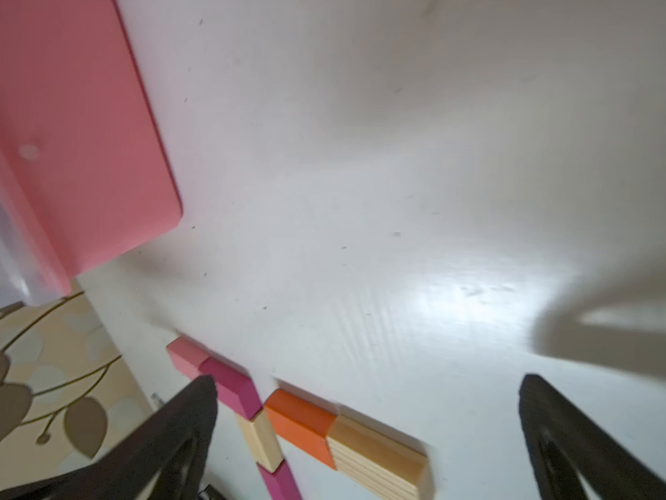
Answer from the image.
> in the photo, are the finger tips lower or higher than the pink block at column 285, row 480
Higher
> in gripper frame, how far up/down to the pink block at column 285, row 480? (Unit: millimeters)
220 mm down
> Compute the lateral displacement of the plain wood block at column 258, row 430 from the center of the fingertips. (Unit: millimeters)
85 mm to the left
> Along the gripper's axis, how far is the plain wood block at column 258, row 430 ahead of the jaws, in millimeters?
About 88 mm
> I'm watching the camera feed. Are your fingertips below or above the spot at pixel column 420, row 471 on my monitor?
Above
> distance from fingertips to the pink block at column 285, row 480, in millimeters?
About 244 mm
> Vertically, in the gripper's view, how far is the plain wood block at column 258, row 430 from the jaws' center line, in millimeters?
162 mm down
